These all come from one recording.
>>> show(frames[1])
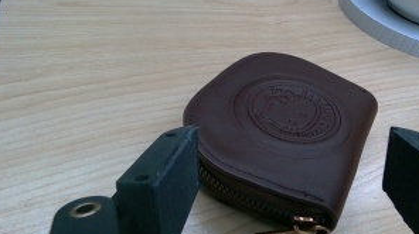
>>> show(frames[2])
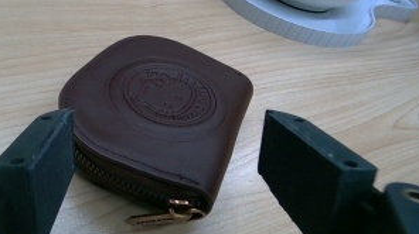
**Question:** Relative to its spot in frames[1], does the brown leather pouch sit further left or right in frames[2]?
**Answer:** left

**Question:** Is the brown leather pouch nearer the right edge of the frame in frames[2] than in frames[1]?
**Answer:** no

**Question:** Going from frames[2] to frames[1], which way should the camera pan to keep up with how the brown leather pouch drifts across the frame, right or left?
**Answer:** right

